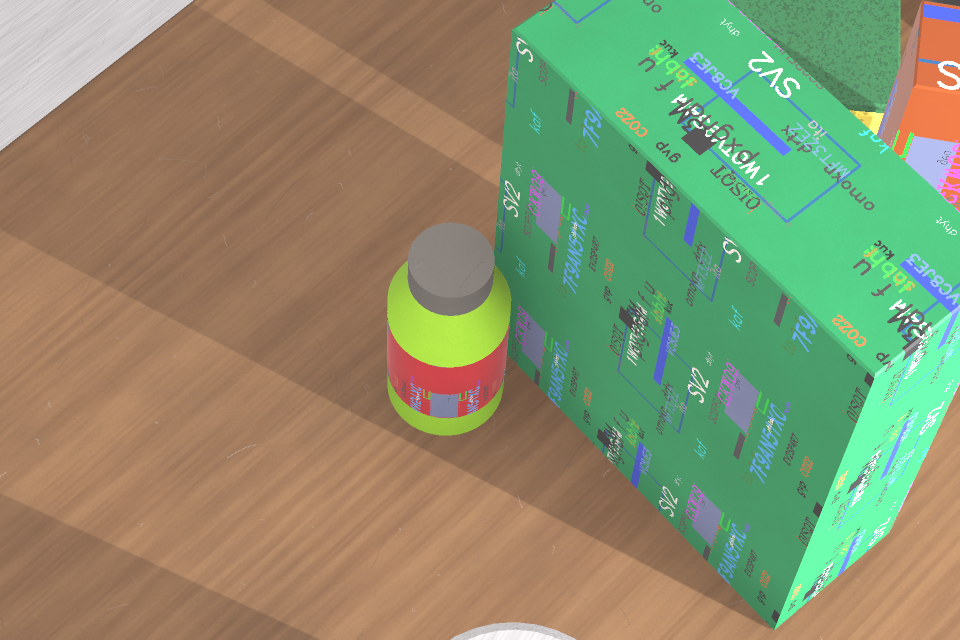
Find the distance between pixel (302,440) and the camera. (in centimeters) Number only.
88.2
Compute the depth of the bottle @ (447,331) in camera coordinates. (in centimeters) Number only.
82.2
What distance separates the box @ (725,284) from the camera (centimeters)? Number only.
71.6
Not the pixel distance, the real one: how far is pixel (302,440) from the bottle @ (447,331) (centimeters)? Number only.
9.1
Relative to the camera, is pixel (258,392) farther off than pixel (921,322)? Return a boolean.
True
